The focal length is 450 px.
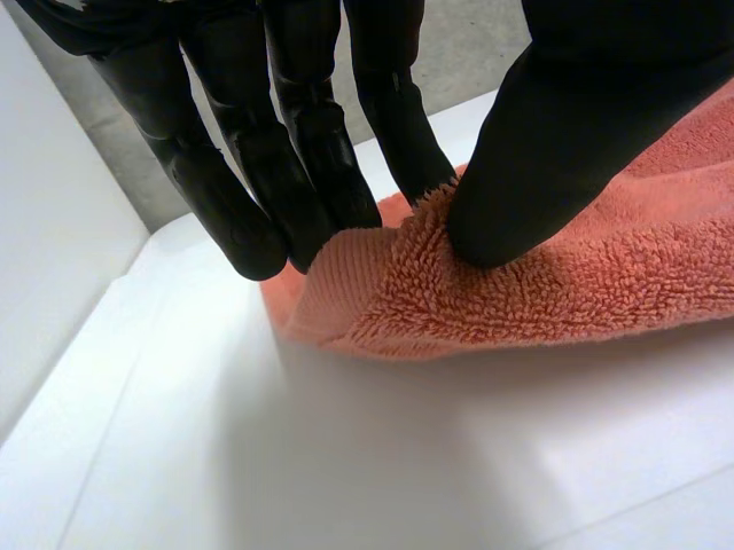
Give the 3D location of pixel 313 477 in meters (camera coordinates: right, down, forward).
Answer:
(-0.019, 0.068, 0.154)

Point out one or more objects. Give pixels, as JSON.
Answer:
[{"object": "towel", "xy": [552, 299]}]

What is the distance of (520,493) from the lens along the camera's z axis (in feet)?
0.402

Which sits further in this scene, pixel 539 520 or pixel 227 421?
pixel 227 421

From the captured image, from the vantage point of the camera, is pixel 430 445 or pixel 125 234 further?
pixel 125 234

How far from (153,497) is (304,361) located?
3.19 inches

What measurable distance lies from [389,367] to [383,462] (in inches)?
1.82

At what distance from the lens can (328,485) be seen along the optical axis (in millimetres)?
149

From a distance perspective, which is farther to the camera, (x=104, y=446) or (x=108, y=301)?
(x=108, y=301)

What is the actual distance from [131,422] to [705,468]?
231 mm

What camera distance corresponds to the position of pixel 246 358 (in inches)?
9.31

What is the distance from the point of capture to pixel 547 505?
0.382ft

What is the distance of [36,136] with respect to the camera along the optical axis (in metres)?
0.415

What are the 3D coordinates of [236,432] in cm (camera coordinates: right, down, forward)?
(-5.5, 6.5, 18.8)

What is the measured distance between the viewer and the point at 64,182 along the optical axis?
1.399ft

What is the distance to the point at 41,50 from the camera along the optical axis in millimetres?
485

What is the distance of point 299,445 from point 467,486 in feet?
0.220

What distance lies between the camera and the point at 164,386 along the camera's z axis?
23.9 cm
